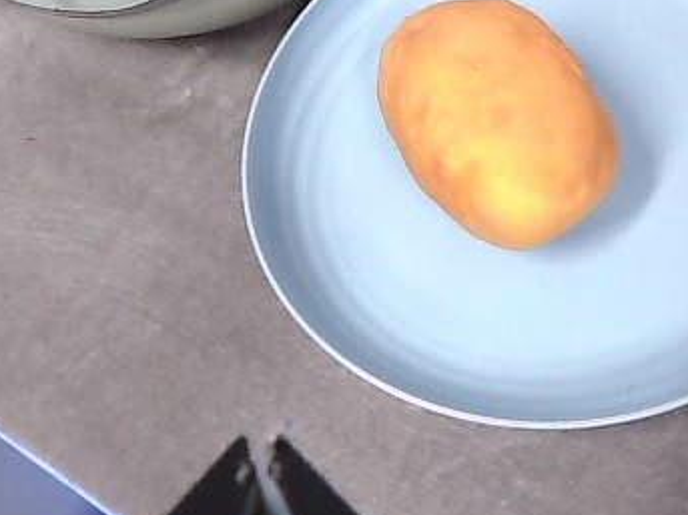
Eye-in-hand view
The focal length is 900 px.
please estimate depth for the orange-brown potato at <498, 119>
Measure in centimetres.
27.2

What is the depth value of the spot at <376, 95>? Measure in centimetres.
34.7

Find the depth of the spot at <163, 169>. Measure in centimetres.
36.1

